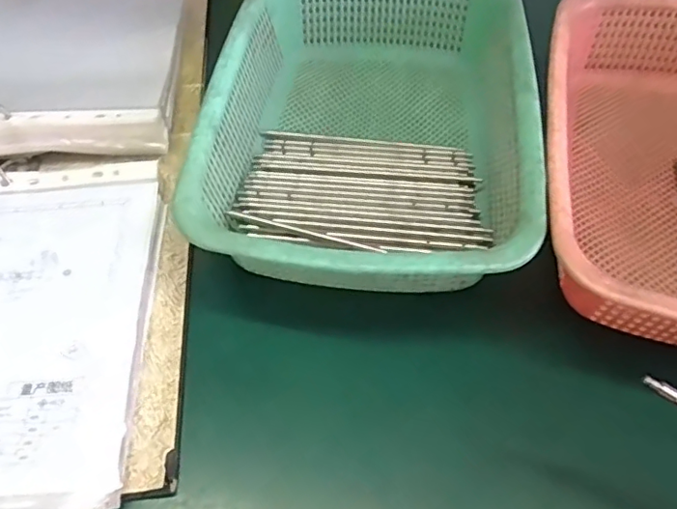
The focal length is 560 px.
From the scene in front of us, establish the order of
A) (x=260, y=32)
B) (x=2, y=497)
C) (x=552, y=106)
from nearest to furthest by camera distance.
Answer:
1. (x=2, y=497)
2. (x=552, y=106)
3. (x=260, y=32)

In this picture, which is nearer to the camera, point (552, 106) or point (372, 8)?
point (552, 106)

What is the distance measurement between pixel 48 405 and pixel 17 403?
18mm

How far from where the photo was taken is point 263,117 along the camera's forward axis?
456mm

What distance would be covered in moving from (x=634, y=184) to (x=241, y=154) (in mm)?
295

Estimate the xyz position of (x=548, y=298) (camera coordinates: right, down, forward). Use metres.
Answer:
(0.130, 0.027, 0.354)

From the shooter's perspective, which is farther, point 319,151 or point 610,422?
point 319,151

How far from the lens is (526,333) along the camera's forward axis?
35.1 cm

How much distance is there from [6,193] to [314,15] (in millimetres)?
287

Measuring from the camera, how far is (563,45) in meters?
0.40

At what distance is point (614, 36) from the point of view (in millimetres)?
451

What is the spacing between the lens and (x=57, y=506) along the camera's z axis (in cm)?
29.3

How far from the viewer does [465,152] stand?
0.43 m

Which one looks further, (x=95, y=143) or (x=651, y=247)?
(x=95, y=143)

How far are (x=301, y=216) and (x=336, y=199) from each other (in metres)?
0.03

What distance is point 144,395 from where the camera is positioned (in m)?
0.34

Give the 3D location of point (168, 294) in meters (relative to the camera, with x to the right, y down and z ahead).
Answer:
(-0.114, 0.026, 0.377)

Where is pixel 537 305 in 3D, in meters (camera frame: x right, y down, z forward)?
(0.123, 0.031, 0.352)

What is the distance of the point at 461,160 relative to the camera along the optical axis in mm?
430

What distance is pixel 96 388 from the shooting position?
32.6cm

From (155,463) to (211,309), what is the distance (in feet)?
0.33

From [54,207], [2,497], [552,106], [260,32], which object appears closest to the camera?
[2,497]

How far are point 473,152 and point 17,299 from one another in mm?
339
